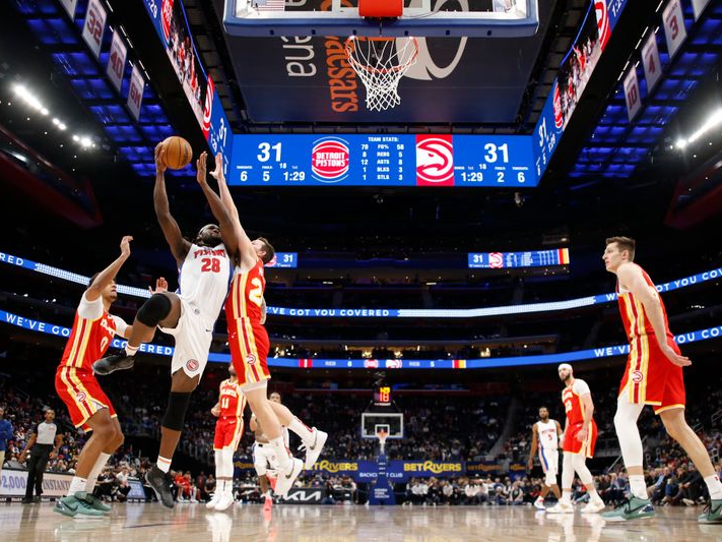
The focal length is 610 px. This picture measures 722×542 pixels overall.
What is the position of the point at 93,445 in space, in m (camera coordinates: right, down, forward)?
(-1.96, 1.28, 4.51)

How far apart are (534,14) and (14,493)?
11.7m

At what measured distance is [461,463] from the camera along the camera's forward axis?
2380 centimetres

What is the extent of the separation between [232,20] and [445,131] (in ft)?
41.8

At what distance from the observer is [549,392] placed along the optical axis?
3132 cm

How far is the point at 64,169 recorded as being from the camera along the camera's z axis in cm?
2244

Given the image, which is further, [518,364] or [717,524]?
[518,364]

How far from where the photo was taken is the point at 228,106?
17.7 m

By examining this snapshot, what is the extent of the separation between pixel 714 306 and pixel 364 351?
15.9 meters

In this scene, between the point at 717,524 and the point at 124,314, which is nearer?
the point at 717,524

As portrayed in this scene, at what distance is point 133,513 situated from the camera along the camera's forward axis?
18.1 ft

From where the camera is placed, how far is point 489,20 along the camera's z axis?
682 cm

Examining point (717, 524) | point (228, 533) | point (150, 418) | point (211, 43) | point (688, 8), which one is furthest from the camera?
point (150, 418)

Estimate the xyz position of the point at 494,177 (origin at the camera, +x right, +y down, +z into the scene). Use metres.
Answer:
(3.30, -2.31, 15.08)

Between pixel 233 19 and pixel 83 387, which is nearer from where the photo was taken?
pixel 83 387

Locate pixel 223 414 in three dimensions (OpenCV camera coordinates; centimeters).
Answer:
(-172, 180, 770)

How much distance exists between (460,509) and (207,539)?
27.6ft

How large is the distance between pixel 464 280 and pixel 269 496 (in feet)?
81.1

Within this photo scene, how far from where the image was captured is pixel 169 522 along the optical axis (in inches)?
160

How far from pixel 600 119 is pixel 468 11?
9.94m

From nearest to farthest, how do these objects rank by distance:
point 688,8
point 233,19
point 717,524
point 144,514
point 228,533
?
1. point 228,533
2. point 717,524
3. point 144,514
4. point 233,19
5. point 688,8

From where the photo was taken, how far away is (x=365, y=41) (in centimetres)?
1270

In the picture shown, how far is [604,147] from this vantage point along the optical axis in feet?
58.5
